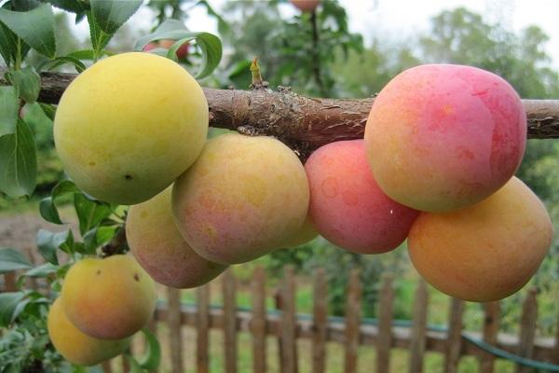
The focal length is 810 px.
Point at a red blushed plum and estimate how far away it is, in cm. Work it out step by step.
Pixel: (445, 137)
Edges: (369, 158), (524, 113)
Apparent span = √((524 - 369)² + (158 - 113)²) = 161 px
Real span ≈ 4.4 cm
Distance from the camera = focal length × real span / apparent span = 810 × 4.4 / 161 = 22.1 cm
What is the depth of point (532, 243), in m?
0.242
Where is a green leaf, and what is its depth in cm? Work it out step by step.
Pixel: (183, 38)
Edges: (141, 37), (221, 56)
Apparent span = √((221 - 141)² + (56 - 37)²) = 82 px
Real span ≈ 3.1 cm
Distance from the camera = focal length × real span / apparent span = 810 × 3.1 / 82 = 30.6 cm
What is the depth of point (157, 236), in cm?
26.5
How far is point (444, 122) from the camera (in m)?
0.221
